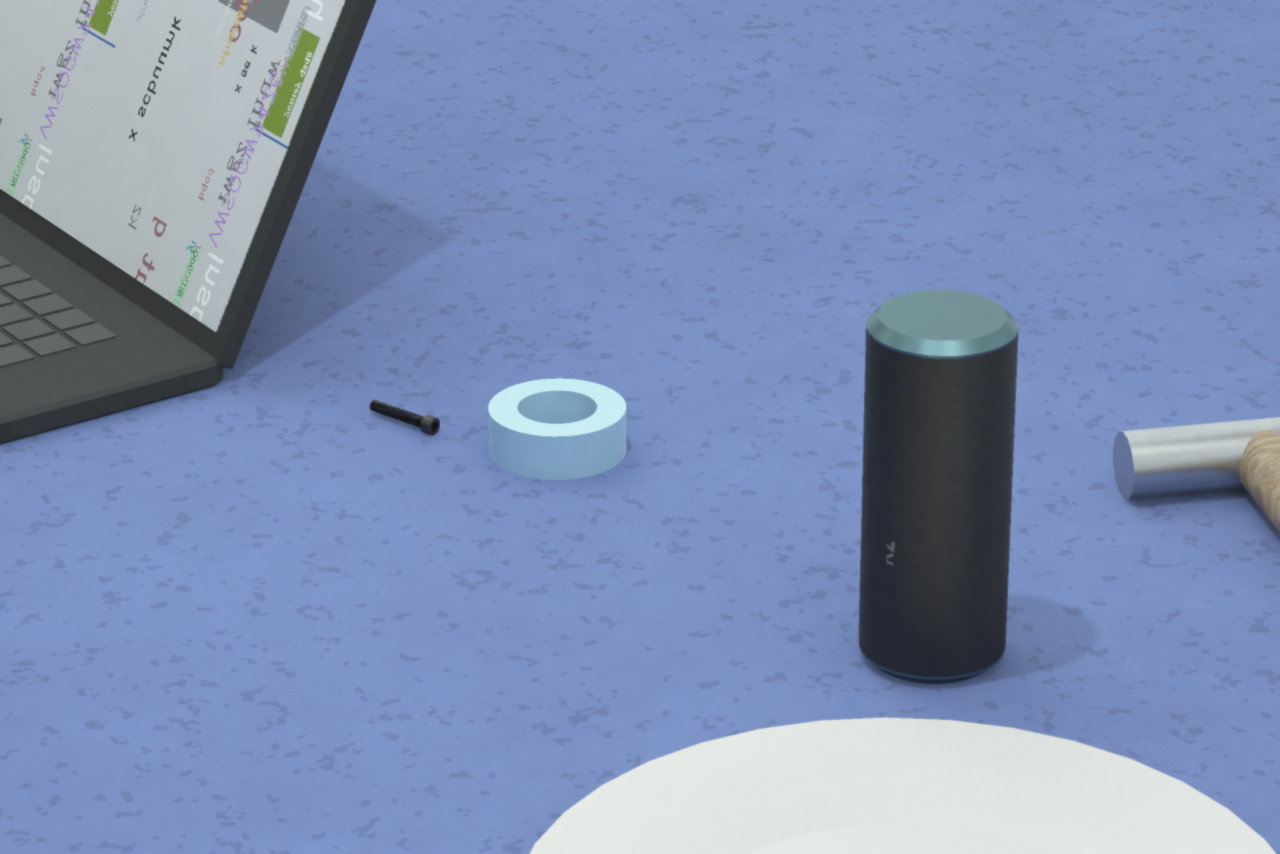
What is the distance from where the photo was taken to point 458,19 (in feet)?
7.025

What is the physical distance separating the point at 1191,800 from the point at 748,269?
1.662 feet

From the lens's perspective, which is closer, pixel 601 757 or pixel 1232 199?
pixel 601 757

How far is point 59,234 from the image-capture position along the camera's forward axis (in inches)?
72.18

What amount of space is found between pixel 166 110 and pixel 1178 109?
1.697 feet

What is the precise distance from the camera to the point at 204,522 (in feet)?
5.306

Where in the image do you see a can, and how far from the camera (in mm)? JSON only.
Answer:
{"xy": [937, 485], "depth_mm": 1461}

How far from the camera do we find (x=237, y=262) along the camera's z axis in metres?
1.729

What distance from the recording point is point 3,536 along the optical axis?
63.25 inches

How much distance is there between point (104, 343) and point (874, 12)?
0.562 m

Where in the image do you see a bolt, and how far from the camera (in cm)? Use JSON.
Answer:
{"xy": [407, 417], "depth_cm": 169.3}

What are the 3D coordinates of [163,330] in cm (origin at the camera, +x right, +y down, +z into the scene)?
(-19.9, -4.0, 175.4)

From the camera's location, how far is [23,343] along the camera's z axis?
5.711ft

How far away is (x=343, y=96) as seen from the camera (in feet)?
6.693

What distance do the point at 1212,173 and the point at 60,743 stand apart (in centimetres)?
71.2

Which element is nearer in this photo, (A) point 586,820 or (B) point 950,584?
(A) point 586,820

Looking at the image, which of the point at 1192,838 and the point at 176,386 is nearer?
the point at 1192,838

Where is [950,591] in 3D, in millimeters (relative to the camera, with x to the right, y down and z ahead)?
(109, 58, 1479)

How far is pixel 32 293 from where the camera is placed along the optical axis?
1.787 meters
